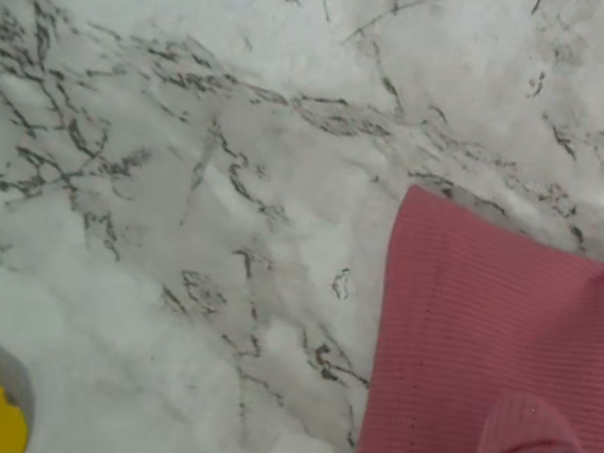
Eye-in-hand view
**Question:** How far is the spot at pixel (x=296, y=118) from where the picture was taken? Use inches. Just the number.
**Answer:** 7.3

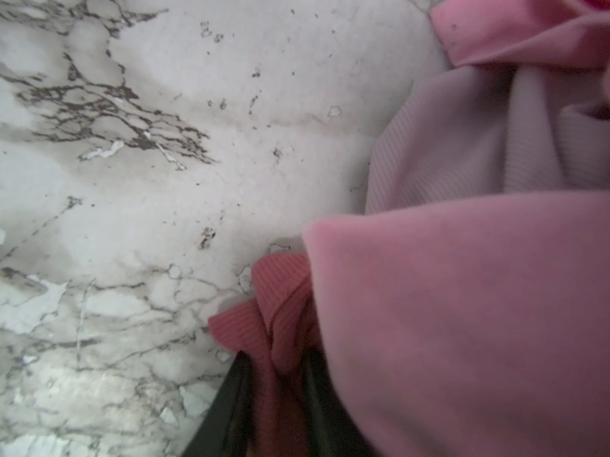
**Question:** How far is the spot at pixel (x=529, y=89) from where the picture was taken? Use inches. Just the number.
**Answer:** 4.0

